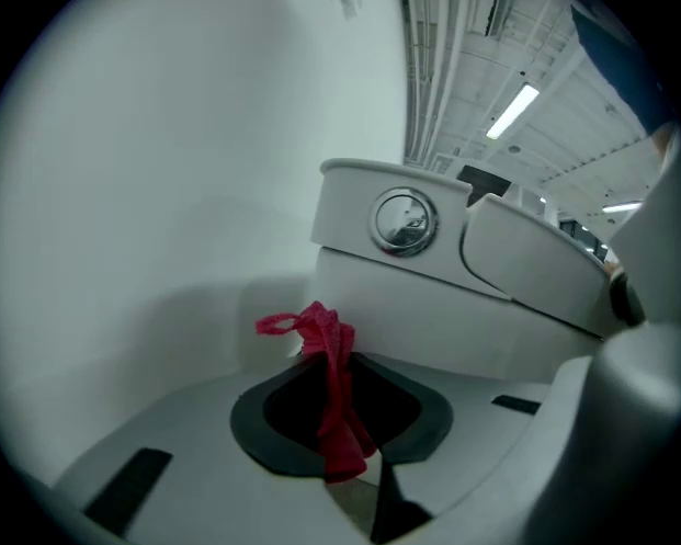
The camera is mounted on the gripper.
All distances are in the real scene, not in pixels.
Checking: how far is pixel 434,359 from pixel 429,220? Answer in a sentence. From pixel 434,359 to pixel 429,220 it is 11.7 centimetres.
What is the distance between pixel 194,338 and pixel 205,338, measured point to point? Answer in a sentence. The direct distance between pixel 194,338 and pixel 205,338 works out to 1.5 centimetres.
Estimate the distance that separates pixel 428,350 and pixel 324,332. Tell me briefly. Straight-line distance, pixel 428,350 to pixel 324,332: 9.2 centimetres.
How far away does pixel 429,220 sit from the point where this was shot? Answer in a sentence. The depth of pixel 429,220 is 10.2 centimetres.
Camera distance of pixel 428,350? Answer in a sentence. The image puts pixel 428,350 at a depth of 12.2 centimetres.
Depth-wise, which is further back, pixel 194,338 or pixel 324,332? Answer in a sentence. Of pixel 194,338 and pixel 324,332, the more remote from the camera is pixel 194,338.
